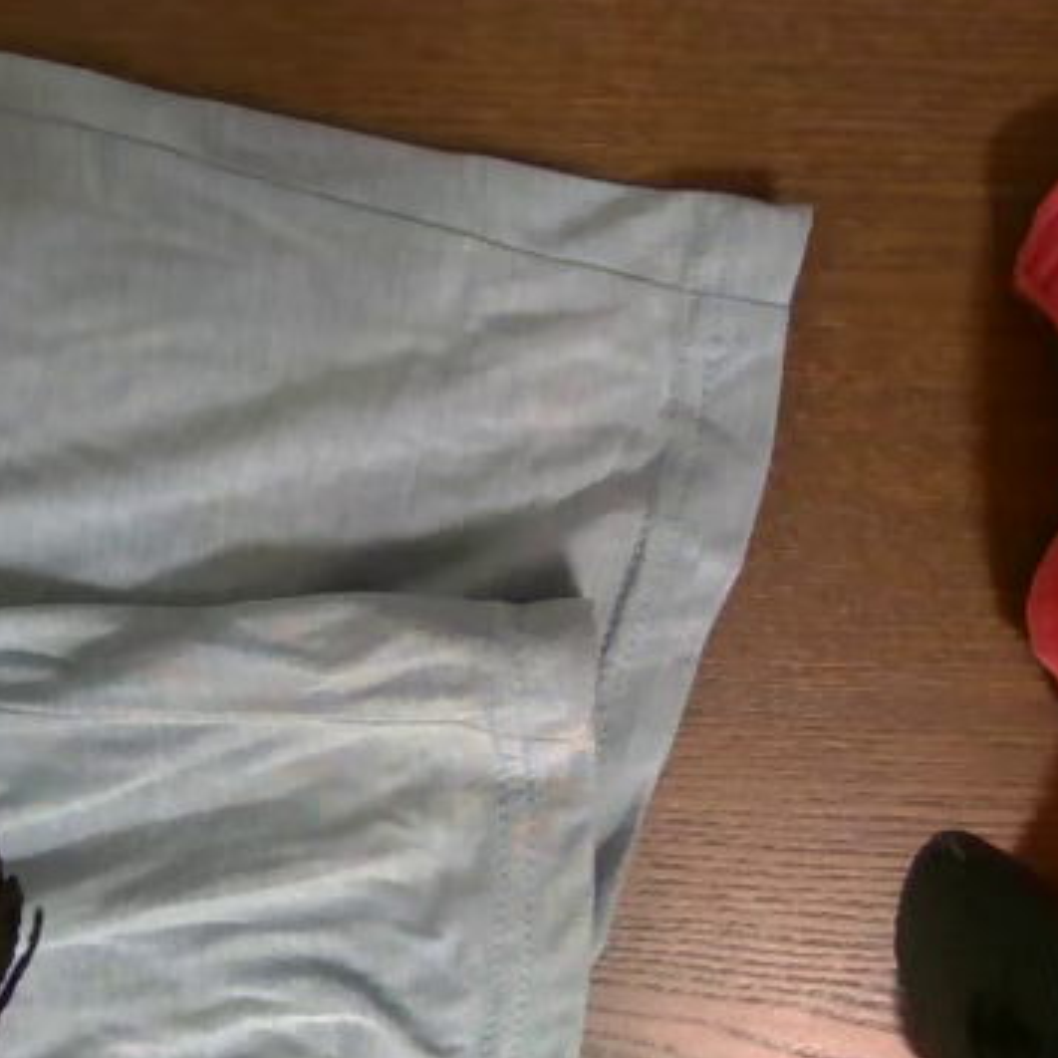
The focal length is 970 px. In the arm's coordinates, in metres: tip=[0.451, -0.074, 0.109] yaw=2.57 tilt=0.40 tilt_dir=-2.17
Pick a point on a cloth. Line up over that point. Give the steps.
Cloth: at (141, 446)
Going straight down, the gripper lands at: (449, 675)
Gap right in the picture ≈ -0.065 m
Gap up in the picture ≈ 0.047 m
Picture right, in the arm's axes = (cos(yaw), sin(yaw)) = (cos(2.57), sin(2.57)) = (-0.841, 0.541)
Picture up, in the arm's axes = (-sin(yaw), cos(yaw)) = (-0.541, -0.841)
Move = gap right × picture right + gap up × picture up = -0.065 × (-0.841, 0.541) + 0.047 × (-0.541, -0.841) = (0.029, -0.075) m
Target = tip + move = (0.451, -0.074) + (0.029, -0.075) = (0.480, -0.149) m
Distance to move = √(0.029² + (-0.075)²) = 0.080 m
Lined up before the move (within 0.02 m)? 0.080 ≥ 0.02, so no
